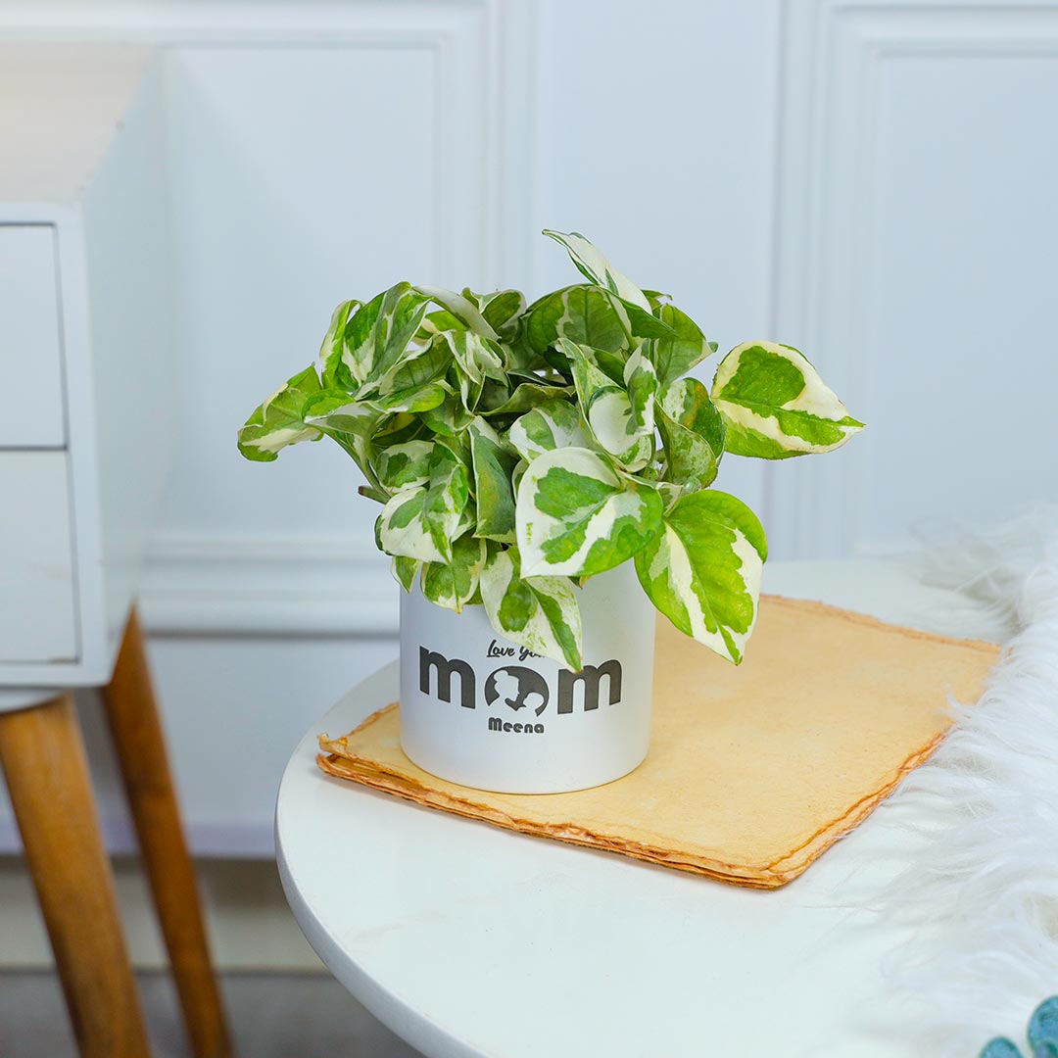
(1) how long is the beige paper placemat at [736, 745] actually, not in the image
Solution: 10.8 in.
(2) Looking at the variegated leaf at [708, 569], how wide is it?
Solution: 1.8 in.
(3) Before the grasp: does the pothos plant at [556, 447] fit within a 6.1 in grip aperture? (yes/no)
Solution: No.
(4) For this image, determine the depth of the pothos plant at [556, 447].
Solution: 29.6 in.
